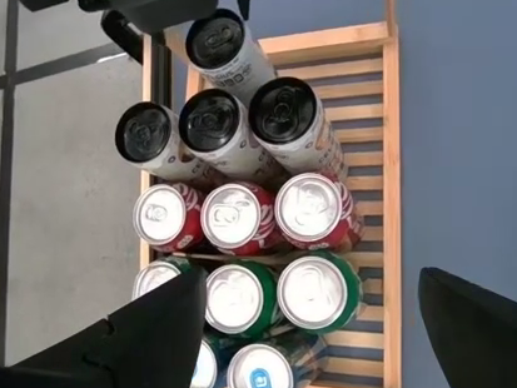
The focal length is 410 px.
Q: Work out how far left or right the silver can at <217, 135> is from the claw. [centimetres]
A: The sideways correction needed to align the end effector with the silver can at <217, 135> is 5.6cm to the left.
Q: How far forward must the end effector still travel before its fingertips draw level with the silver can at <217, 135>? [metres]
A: Measured along the approach axis, the fingertips are short of the silver can at <217, 135> by 0.226m.
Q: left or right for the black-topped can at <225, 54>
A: Compared with the jaws, the black-topped can at <225, 54> is off to the left.
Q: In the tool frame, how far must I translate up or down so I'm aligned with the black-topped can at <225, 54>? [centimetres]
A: The up/down offset of the black-topped can at <225, 54> from the tool axis, in the end effector's frame, is 6.6cm up.
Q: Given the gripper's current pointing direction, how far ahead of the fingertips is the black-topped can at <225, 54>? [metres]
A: The forward distance from the fingertips along the gripper's axis to the black-topped can at <225, 54> is 0.245m.
